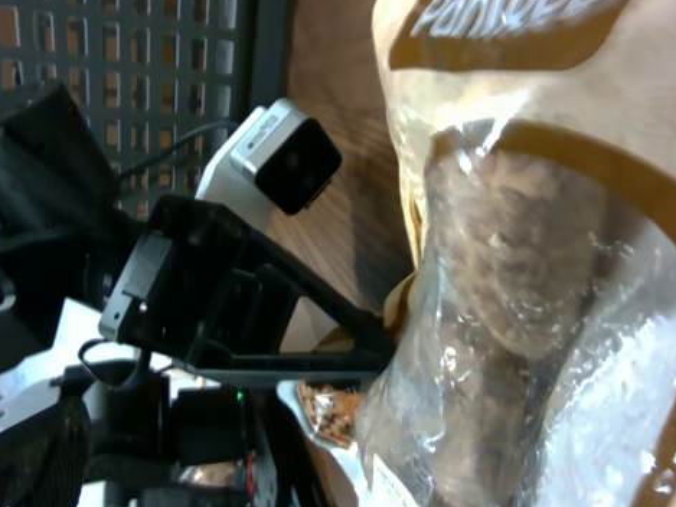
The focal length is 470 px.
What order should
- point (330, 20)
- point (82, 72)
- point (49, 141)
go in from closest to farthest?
point (49, 141) < point (330, 20) < point (82, 72)

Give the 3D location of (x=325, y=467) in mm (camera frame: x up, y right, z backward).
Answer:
(-137, -9, -298)

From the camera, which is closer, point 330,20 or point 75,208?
point 75,208

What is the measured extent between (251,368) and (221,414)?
20.5cm

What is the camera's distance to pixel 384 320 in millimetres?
181

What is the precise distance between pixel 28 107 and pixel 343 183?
159mm

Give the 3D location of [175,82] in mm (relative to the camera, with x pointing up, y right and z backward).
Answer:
(144, -137, -385)

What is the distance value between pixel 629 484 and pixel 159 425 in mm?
336

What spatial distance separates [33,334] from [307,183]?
16.3 centimetres

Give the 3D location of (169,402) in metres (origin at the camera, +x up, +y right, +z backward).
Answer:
(-0.118, -0.134, -0.364)

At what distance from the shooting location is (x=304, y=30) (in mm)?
349

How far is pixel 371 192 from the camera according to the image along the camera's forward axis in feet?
0.78

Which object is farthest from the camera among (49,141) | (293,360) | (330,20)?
(330,20)

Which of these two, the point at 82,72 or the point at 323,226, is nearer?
the point at 323,226

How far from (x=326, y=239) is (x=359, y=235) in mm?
52

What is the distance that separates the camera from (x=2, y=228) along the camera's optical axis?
222 millimetres

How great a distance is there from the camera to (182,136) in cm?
40.4

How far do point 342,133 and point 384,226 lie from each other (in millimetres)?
79

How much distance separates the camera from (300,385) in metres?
0.19

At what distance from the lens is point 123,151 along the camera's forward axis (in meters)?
0.39

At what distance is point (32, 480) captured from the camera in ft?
0.24

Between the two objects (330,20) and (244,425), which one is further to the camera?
(244,425)

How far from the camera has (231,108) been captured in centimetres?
41.1
